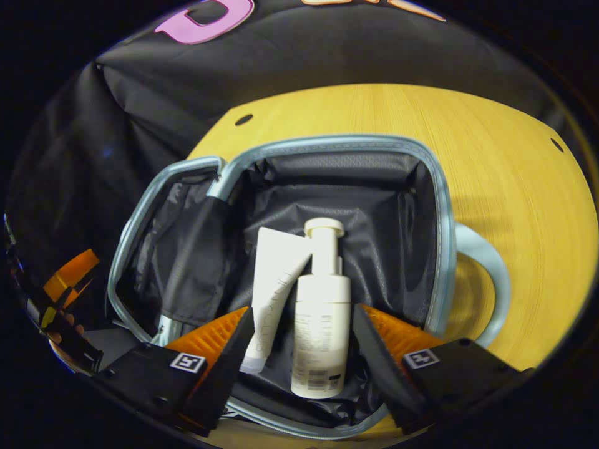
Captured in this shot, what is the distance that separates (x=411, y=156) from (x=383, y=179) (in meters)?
0.044

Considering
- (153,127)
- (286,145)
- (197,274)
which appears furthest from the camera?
(153,127)

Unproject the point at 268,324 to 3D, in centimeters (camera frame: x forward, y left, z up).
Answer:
(15.5, 2.8, -10.0)

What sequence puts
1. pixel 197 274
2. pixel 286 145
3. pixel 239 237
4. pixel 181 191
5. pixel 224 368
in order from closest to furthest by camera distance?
pixel 224 368, pixel 197 274, pixel 286 145, pixel 239 237, pixel 181 191

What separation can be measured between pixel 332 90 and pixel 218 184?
411mm

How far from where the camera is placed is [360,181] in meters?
0.213

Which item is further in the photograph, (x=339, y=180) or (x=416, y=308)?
(x=339, y=180)

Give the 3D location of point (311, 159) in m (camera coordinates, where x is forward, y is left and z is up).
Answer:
(0.220, -0.013, 0.084)

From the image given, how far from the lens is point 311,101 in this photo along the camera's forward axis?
39.4 centimetres

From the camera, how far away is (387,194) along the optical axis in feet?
0.663

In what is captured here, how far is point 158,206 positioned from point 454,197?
49.0 centimetres

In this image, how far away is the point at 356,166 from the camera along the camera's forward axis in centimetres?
20.0

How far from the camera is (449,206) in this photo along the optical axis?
0.111 meters

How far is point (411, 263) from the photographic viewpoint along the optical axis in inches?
6.07

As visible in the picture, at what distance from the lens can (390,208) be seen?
19.4 cm

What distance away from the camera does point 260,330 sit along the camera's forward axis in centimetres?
15.0

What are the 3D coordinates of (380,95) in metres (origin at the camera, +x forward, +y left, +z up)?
(0.331, -0.177, 0.329)

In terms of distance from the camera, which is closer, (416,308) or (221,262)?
(416,308)

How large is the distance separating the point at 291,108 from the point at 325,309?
1.549 feet

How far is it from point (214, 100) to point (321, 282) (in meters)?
0.702

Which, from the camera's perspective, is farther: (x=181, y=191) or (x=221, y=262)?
(x=181, y=191)

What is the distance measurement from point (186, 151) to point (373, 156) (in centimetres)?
67.6

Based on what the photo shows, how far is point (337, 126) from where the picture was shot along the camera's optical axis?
12.46 inches
